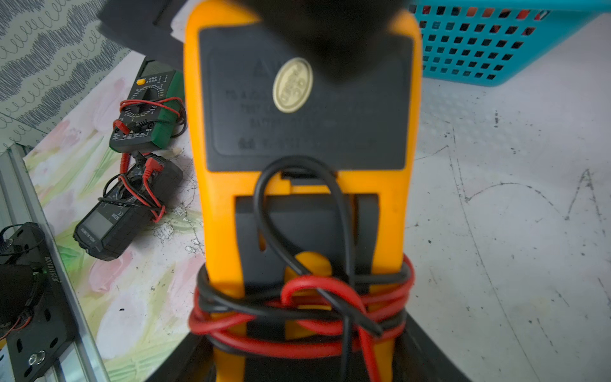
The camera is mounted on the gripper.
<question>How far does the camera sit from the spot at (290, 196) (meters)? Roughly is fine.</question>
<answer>That's 0.06 meters.</answer>
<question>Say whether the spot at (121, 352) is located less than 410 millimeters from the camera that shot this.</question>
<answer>yep</answer>
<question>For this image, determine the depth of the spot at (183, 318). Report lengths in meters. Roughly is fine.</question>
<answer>Maybe 0.23 meters.</answer>
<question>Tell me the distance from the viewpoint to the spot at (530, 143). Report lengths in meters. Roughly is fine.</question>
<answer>I'd say 0.21 meters.</answer>
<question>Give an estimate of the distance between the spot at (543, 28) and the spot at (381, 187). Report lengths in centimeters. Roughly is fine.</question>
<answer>Somewhere around 21 centimeters.</answer>
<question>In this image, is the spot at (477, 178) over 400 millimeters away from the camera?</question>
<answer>nope</answer>
